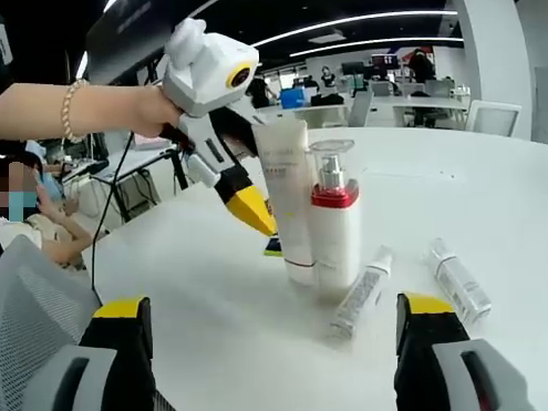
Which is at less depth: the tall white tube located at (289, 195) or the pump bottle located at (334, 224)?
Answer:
The pump bottle
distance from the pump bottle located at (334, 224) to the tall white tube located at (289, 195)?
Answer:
5.5 cm
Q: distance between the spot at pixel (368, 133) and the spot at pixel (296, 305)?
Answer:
87.0 cm
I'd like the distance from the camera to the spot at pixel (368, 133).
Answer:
91.1 cm
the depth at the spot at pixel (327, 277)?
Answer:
22.7 cm
